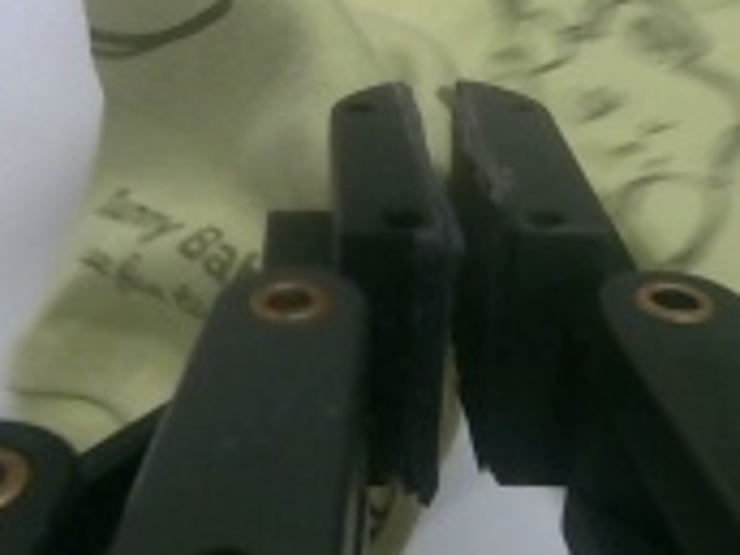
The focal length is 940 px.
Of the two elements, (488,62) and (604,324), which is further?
(488,62)

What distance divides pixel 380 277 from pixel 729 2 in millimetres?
197

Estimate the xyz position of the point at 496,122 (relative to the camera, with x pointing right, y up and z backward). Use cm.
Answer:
(1.5, 1.8, -10.8)

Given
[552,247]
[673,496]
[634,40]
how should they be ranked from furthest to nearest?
[634,40] > [552,247] > [673,496]

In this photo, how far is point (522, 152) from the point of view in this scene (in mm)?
101

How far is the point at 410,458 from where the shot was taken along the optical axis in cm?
9.3

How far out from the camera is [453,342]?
0.10 meters

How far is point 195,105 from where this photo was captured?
0.14 meters

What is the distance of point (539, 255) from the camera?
0.282 ft

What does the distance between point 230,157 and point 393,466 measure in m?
0.07

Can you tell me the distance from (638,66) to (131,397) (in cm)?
14.4

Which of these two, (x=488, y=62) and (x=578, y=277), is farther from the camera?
(x=488, y=62)

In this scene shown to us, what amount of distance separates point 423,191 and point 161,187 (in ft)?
0.23

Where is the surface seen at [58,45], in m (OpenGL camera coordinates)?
(-0.068, 0.050, -0.200)

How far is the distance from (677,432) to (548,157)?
4.2cm

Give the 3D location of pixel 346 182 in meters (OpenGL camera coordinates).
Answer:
(-0.002, 0.010, -0.095)

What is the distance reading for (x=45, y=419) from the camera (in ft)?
0.49

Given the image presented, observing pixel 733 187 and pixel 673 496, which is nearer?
pixel 673 496

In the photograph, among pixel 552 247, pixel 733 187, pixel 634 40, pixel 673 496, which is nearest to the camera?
pixel 673 496

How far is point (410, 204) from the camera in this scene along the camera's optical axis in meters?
0.09

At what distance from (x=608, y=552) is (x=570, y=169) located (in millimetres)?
39

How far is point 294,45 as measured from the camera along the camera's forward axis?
0.13 meters

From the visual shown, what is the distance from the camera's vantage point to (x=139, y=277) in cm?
14.9
